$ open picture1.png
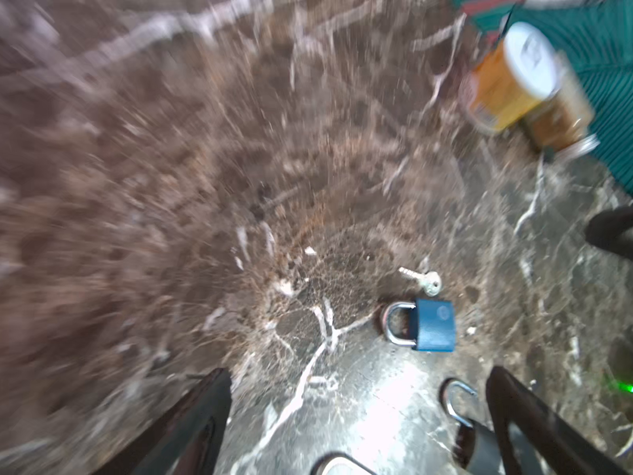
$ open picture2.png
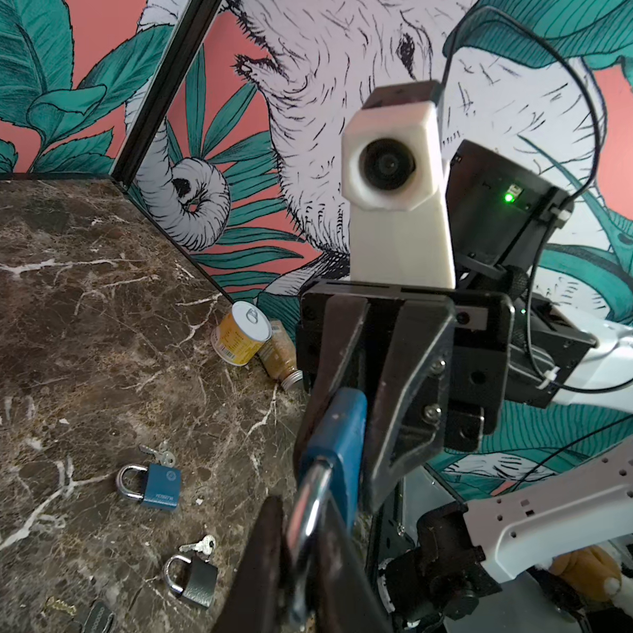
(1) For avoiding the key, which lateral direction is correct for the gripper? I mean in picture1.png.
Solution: left
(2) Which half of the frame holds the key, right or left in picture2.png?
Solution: left
